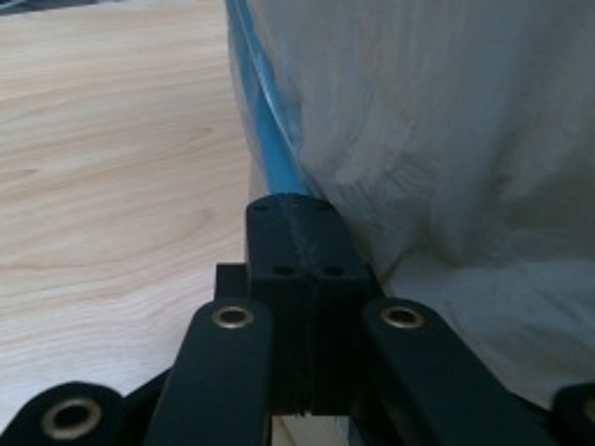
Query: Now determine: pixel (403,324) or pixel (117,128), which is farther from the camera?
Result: pixel (117,128)
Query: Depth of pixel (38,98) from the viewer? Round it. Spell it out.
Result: twenty-eight centimetres
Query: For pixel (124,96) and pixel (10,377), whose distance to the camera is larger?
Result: pixel (124,96)
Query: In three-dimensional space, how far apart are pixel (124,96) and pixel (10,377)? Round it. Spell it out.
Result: eighteen centimetres
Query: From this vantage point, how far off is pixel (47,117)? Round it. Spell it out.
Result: twenty-seven centimetres
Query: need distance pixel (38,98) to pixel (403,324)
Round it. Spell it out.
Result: twenty-eight centimetres
